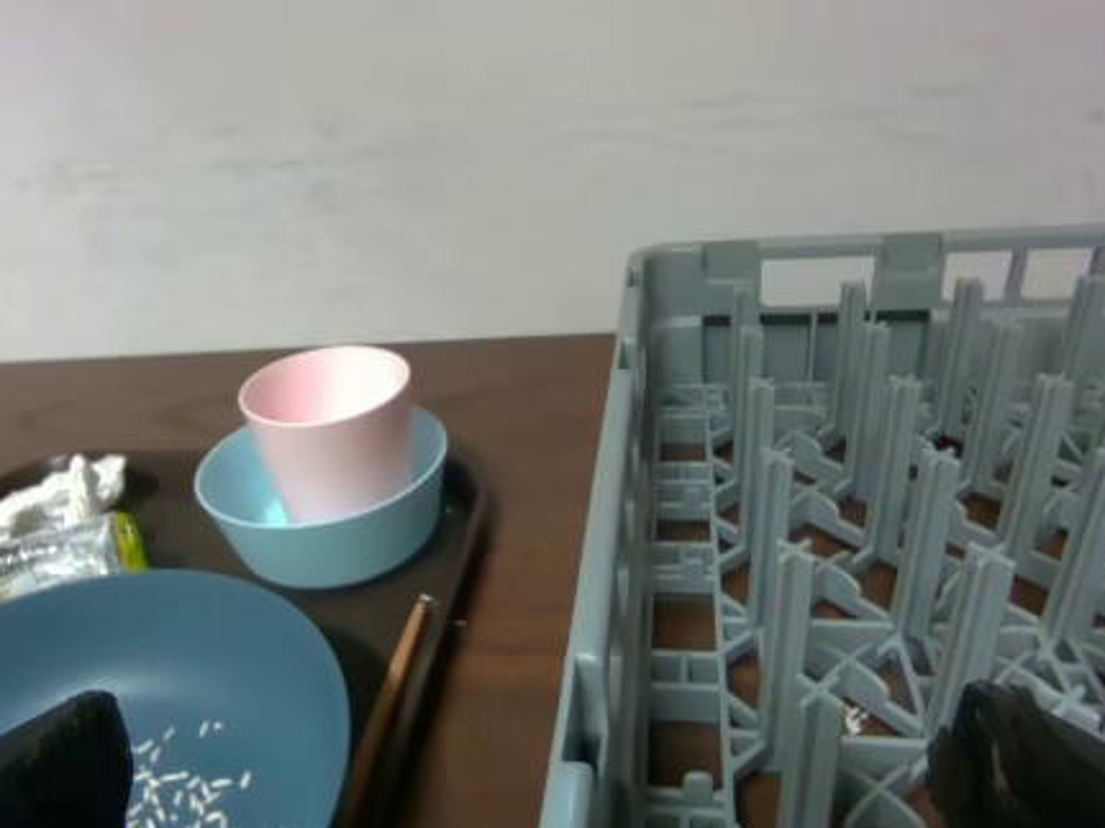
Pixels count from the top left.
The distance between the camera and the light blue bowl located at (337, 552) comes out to 14.2 inches.
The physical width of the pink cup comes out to 2.6 inches.
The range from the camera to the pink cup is 13.4 inches.
